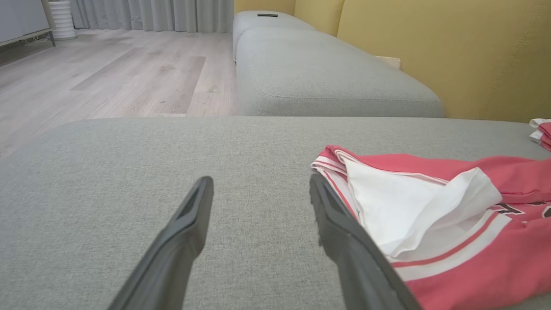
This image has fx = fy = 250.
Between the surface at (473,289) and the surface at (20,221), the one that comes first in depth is the surface at (473,289).
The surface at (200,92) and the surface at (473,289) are 154.1 cm apart.
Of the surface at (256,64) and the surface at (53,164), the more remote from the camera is the surface at (256,64).
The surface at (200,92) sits 150.8 cm from the camera.
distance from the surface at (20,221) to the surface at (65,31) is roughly 331.5 cm
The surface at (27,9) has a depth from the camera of 186.1 cm.
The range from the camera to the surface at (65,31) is 245.7 cm.
